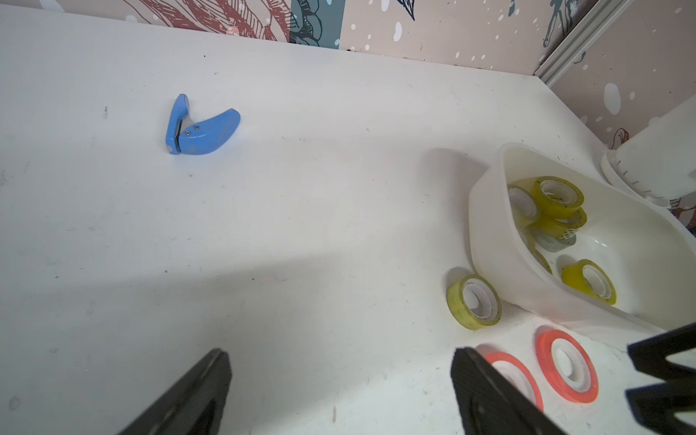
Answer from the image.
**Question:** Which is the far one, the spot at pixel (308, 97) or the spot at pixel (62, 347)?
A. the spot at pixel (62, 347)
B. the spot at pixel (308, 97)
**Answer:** B.

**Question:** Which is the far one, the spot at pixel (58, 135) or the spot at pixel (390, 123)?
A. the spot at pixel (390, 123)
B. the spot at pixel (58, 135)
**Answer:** A.

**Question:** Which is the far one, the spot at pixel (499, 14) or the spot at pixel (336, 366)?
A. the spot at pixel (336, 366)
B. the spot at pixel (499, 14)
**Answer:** B.

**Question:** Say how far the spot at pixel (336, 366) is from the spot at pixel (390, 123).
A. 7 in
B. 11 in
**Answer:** B.

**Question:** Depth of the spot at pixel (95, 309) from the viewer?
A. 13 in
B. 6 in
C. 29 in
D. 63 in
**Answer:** B.

